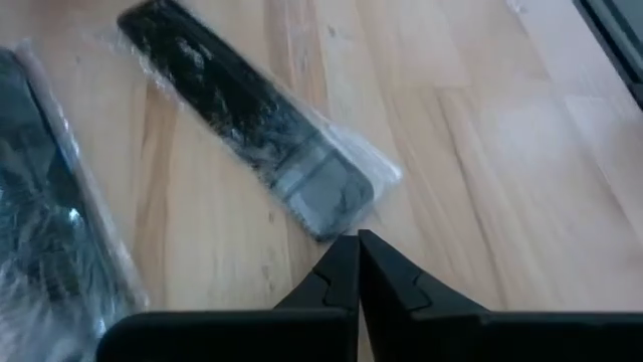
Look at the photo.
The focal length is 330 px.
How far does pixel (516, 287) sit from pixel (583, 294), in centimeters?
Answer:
About 2.5 centimeters.
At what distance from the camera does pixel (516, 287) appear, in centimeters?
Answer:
About 10.8 centimeters.
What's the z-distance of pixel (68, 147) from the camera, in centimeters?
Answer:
About 10.4 centimeters.
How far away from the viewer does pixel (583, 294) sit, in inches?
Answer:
About 4.3 inches.
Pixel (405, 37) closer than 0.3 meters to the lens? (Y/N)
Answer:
Y.
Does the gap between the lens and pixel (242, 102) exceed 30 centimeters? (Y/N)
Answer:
N.
